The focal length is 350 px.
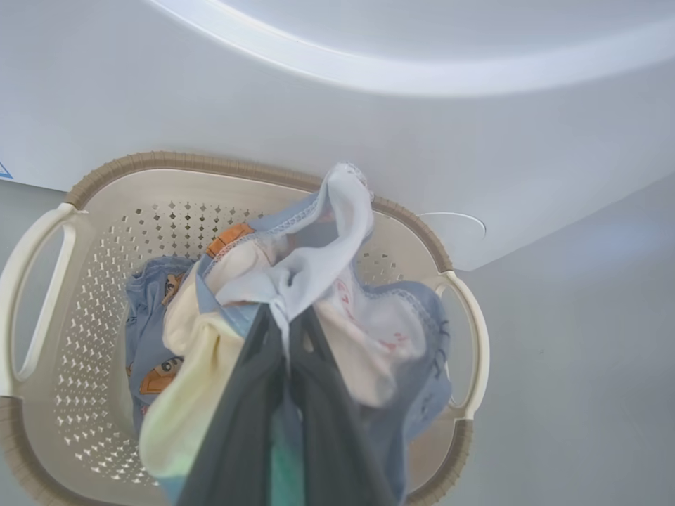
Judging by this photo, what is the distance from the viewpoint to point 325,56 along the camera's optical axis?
0.642 feet

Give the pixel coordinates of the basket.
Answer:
(29, 281)

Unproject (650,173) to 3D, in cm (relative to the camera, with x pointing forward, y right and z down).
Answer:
(28.4, 23.6, -6.1)

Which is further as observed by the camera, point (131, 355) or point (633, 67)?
point (131, 355)

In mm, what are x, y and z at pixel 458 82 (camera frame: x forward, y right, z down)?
(210, 70, -100)

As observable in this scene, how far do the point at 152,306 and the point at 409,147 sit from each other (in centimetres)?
23.8

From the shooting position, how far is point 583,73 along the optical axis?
202 millimetres

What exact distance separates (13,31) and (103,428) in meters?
0.252

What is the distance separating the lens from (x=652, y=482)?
0.476m

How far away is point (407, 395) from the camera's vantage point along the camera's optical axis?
10.1 cm

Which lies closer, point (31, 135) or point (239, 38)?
point (239, 38)

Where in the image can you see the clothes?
(339, 231)

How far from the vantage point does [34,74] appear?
0.176 m

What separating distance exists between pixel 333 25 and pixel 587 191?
0.251m

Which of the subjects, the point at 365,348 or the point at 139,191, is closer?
the point at 365,348

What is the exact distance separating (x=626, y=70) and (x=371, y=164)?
15.3 cm

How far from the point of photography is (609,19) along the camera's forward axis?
0.185m

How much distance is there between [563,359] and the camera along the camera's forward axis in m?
0.497

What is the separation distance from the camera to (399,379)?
0.338 feet
